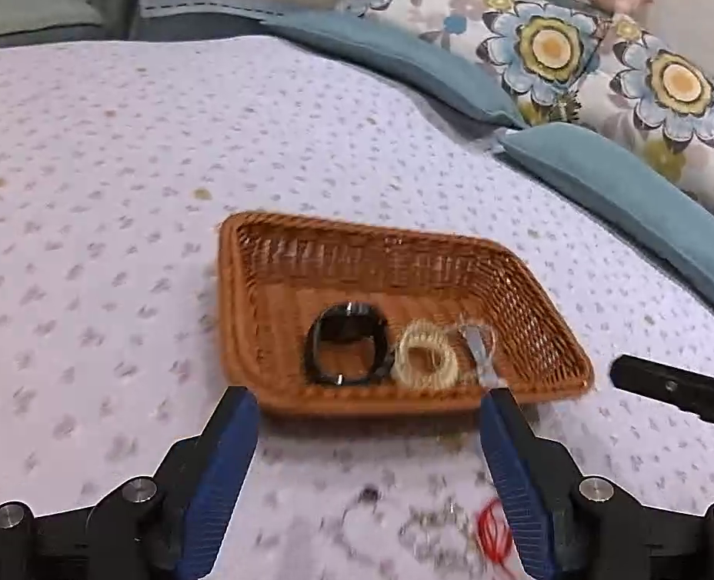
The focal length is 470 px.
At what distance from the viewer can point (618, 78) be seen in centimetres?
88.3

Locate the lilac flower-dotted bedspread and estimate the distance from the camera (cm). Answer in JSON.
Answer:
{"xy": [37, 208], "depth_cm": 36.1}

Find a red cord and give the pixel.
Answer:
[498, 539]

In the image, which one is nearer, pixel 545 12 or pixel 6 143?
pixel 6 143

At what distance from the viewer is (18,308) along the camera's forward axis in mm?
279

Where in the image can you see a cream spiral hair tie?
(427,356)

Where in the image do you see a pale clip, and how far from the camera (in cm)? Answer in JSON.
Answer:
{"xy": [479, 343], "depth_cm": 38.8}

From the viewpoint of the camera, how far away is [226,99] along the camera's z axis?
0.695 meters

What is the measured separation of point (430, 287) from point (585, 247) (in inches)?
15.04

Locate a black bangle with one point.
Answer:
(348, 345)

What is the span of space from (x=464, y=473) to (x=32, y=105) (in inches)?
26.12

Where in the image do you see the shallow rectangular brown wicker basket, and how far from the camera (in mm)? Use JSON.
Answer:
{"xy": [260, 331], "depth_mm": 352}

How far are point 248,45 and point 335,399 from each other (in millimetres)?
966

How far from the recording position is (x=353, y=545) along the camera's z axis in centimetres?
24.8

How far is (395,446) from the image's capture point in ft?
1.051

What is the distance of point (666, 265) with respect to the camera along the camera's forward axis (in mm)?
743

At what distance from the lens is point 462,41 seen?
3.291ft

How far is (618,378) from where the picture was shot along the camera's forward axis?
0.729 feet

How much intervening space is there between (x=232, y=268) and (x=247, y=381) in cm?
9.6

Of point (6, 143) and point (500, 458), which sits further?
point (6, 143)

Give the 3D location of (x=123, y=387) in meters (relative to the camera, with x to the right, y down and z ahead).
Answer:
(-0.150, 0.063, 0.274)

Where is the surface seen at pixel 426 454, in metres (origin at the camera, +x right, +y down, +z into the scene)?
(0.049, 0.118, 0.324)

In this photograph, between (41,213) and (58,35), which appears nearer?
(41,213)
